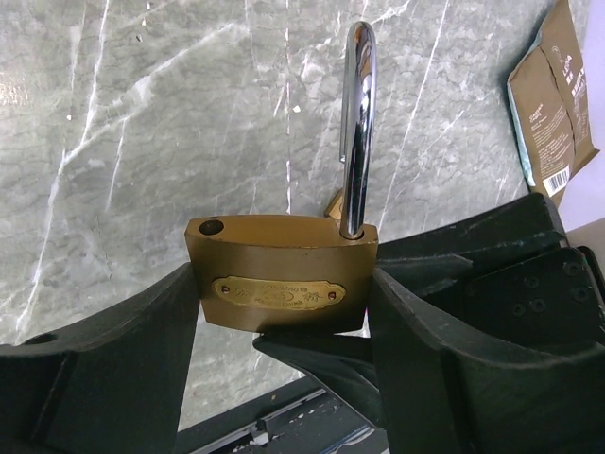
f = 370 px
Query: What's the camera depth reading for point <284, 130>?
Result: 30.4cm from the camera.
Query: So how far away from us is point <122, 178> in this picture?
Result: Roughly 24.0cm from the viewpoint.
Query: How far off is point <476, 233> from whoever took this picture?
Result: Depth: 15.7cm.
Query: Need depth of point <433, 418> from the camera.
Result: 7.2cm, roughly.
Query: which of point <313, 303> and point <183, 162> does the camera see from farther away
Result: The farther one is point <183, 162>.
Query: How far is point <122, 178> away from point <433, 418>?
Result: Just about 23.1cm.
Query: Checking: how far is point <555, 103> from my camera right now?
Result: Point <555, 103> sits about 51.3cm away.
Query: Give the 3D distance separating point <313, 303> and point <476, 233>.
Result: Straight line: 7.7cm.
